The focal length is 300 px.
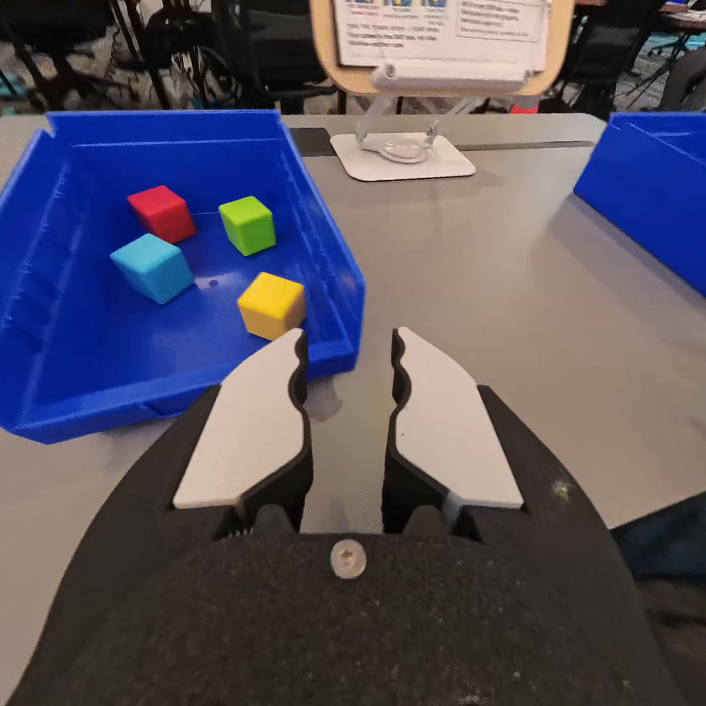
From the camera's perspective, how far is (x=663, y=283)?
37.1 cm

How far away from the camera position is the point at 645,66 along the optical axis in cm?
378.2

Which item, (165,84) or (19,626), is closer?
(19,626)

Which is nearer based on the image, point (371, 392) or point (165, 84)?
point (371, 392)

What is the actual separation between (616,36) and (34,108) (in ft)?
13.608

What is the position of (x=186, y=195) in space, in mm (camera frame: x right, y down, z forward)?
(-195, -186, 348)

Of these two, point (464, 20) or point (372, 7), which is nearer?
point (372, 7)

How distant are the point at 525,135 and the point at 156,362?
79.5 cm

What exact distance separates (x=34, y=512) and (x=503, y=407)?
0.275 meters

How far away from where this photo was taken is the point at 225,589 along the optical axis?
0.045m

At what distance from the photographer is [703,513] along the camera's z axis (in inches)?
12.76

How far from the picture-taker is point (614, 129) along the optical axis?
0.411 m

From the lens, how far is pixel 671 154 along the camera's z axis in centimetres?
35.6

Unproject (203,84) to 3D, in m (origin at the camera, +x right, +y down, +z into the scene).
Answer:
(-0.822, -1.475, 1.629)

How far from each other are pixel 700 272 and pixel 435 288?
12.99 inches

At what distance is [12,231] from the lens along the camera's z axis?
0.194 m

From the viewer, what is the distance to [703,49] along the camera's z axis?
2.246 metres

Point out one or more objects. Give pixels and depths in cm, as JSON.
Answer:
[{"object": "blue bin", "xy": [336, 267], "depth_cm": 21.3}]
